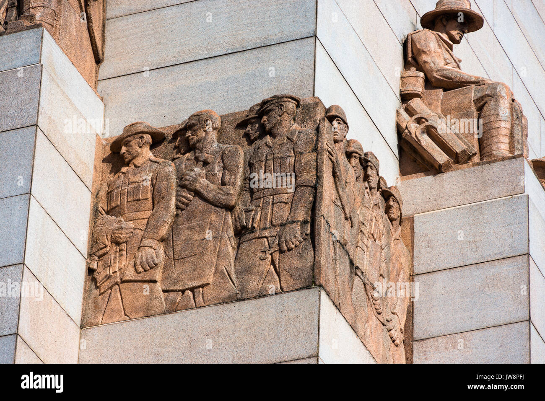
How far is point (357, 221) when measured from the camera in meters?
14.5

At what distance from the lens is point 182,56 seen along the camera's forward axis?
50.1 feet

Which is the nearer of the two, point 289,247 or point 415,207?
point 289,247

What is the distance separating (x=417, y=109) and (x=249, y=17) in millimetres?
3002

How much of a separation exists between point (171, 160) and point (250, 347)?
2.78 m

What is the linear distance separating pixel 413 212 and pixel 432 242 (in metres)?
0.60

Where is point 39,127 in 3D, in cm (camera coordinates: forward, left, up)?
(1366, 260, 81)

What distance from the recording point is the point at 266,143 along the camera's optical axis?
13969mm

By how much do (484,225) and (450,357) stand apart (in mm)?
1809

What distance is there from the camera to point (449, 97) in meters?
17.3

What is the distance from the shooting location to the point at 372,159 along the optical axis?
49.7 feet

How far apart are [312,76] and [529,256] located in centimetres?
348

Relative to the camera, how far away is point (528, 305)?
1472 centimetres

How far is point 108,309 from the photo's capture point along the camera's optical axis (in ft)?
44.6

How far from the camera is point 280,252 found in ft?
43.3

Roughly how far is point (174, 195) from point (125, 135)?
3.70 ft

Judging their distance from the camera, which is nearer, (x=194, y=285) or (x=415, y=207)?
(x=194, y=285)

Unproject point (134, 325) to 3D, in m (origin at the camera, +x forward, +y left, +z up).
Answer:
(13.38, 1.50, -1.36)

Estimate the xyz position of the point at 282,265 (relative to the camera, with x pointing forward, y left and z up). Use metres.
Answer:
(13.10, -0.11, -0.69)

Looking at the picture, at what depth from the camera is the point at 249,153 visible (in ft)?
46.1
